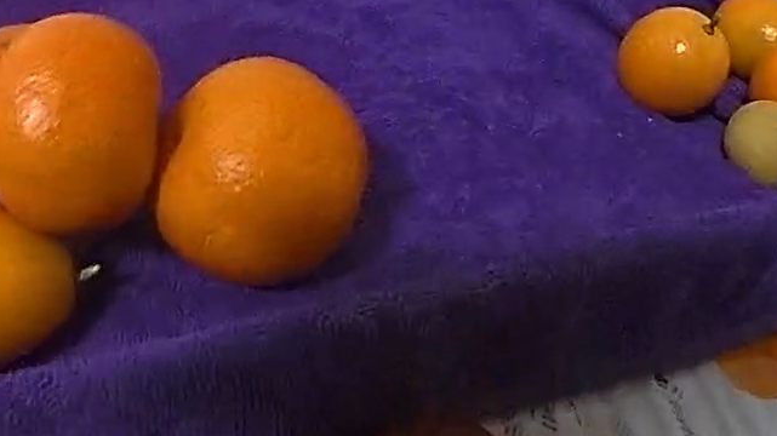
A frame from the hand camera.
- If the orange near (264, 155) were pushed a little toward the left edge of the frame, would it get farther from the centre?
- Yes
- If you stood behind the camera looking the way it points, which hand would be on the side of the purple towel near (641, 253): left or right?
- Right
